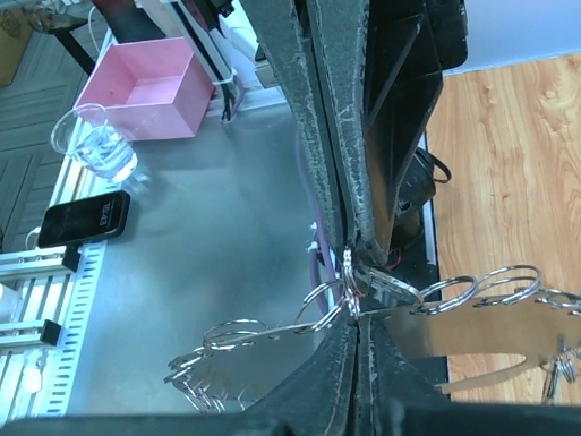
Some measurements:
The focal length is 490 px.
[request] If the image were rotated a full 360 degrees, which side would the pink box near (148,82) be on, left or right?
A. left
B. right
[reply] A
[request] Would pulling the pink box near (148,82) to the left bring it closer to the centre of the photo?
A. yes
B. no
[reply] B
